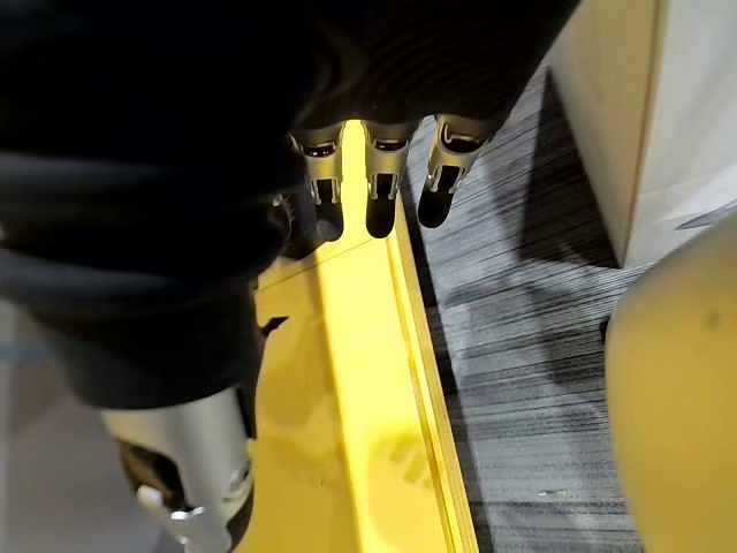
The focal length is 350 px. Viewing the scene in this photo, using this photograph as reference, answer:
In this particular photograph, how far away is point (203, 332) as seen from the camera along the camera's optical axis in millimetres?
60

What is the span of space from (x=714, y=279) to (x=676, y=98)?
0.15m

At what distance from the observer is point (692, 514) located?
8.1cm

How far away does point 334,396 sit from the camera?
495 millimetres

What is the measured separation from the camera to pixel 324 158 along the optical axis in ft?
0.39

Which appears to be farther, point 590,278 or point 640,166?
point 590,278

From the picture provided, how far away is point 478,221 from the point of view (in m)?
0.58

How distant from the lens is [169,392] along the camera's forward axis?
62mm

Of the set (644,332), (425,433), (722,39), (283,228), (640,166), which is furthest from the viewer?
(425,433)

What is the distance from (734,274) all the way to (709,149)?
21.2cm

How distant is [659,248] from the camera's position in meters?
0.41

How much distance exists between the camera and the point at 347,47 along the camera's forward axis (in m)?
0.05

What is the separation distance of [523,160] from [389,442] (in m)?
0.47

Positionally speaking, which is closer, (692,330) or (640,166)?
(692,330)

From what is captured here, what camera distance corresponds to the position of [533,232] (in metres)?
0.54

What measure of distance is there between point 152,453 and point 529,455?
611mm

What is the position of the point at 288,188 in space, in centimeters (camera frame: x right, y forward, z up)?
(-1.2, 6.2, 1.8)

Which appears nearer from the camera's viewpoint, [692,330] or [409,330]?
[692,330]

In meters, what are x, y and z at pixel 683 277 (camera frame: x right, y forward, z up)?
(0.094, 0.100, 0.003)

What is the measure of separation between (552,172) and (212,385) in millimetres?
595

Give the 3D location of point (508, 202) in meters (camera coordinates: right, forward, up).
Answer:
(0.242, 0.563, 0.139)

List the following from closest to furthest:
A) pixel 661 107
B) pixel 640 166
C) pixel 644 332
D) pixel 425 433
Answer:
1. pixel 644 332
2. pixel 661 107
3. pixel 640 166
4. pixel 425 433

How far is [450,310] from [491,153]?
0.27 meters
